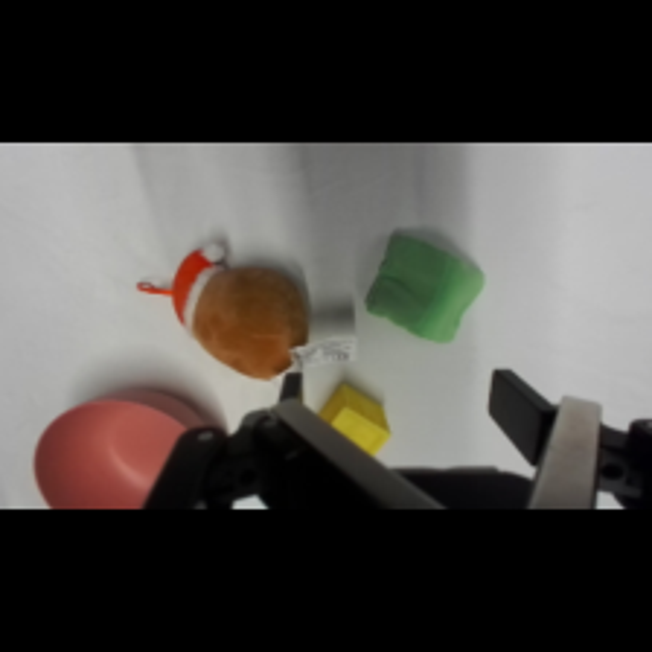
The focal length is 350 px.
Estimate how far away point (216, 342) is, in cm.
28.6
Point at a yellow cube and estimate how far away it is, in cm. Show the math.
Pixel: (362, 420)
Edges: (333, 399), (386, 439)
Size in pixels = sqrt((386 - 333)^2 + (439 - 399)^2) = 66 px
Actual size: about 6.4 cm
Depth = focal length * actual size / size in pixels = 350 * 6.4 / 66 = 33.9 cm
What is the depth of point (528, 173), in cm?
31.8
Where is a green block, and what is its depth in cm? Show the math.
Pixel: (426, 289)
Edges: (383, 270), (465, 308)
Size in pixels = sqrt((465 - 383)^2 + (308 - 270)^2) = 90 px
Actual size: about 7.9 cm
Depth = focal length * actual size / size in pixels = 350 * 7.9 / 90 = 30.7 cm
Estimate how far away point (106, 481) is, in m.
0.39
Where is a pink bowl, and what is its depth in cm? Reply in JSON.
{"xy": [109, 452], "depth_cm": 38.9}
